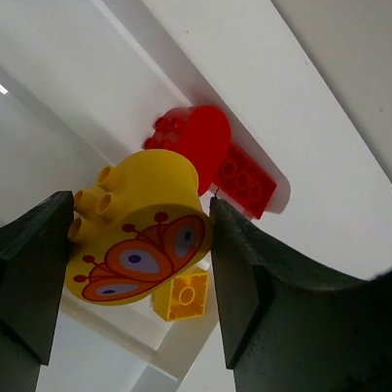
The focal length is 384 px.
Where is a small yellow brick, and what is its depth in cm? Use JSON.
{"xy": [181, 297], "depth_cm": 26.2}
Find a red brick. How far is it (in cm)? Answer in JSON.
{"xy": [245, 183], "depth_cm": 28.0}
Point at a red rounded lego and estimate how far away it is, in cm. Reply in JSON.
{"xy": [195, 134], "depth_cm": 23.9}
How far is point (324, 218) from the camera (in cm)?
37.1
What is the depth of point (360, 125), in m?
0.39
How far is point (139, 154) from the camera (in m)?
0.15
